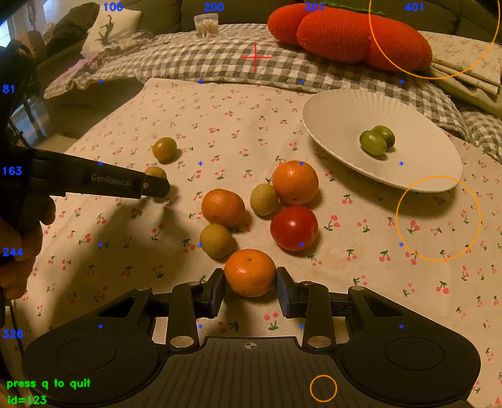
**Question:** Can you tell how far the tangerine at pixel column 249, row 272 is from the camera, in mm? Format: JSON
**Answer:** {"result_mm": 124}

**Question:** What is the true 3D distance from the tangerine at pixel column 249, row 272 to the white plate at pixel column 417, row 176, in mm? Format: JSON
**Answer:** {"result_mm": 215}

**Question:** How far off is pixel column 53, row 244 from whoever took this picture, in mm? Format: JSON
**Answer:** {"result_mm": 199}

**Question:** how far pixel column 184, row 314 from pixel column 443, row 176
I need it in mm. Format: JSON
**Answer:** {"result_mm": 269}

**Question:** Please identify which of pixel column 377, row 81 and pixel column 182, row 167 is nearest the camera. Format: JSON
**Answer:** {"result": "pixel column 182, row 167"}

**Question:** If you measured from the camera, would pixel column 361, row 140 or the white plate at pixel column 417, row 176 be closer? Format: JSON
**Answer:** {"result": "white plate at pixel column 417, row 176"}

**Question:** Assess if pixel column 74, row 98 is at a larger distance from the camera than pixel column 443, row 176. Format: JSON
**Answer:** {"result": true}

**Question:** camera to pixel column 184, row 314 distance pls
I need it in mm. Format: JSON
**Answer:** {"result_mm": 72}

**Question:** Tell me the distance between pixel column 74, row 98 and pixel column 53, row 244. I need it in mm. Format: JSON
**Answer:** {"result_mm": 842}

